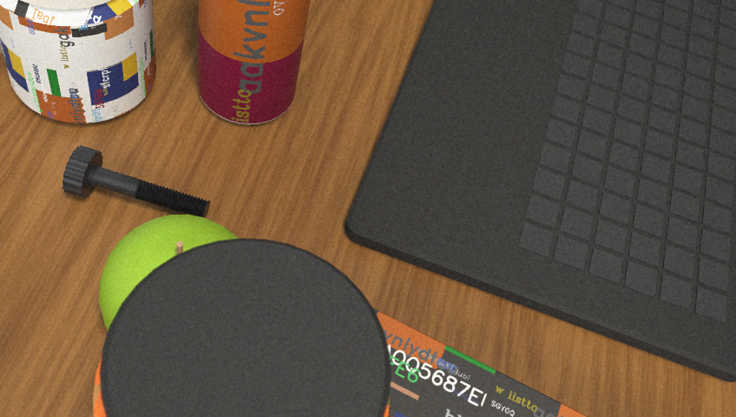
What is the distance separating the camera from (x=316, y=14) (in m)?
0.491

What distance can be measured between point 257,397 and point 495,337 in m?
0.211

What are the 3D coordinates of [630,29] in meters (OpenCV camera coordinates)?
(0.168, -0.115, 0.519)

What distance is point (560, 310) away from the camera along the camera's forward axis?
0.398 m

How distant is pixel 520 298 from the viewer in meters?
0.401

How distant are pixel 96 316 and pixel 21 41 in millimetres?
129

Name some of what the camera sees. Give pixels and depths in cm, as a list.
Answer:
- bolt (93,176): 38.4 cm

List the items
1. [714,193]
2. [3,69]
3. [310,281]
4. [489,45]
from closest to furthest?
[310,281] < [3,69] < [714,193] < [489,45]

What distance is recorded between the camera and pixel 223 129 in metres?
0.433

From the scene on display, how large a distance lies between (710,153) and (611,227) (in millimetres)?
92

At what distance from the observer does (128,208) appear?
15.60 inches

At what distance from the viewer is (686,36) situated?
0.525m

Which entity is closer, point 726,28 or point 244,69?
point 244,69

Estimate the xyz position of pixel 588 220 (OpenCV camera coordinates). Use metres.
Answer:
(0.117, 0.006, 0.428)

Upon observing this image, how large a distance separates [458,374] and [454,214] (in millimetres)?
99

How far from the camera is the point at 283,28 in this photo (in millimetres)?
379

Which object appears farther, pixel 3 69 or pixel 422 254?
pixel 3 69

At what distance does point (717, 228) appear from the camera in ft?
1.448
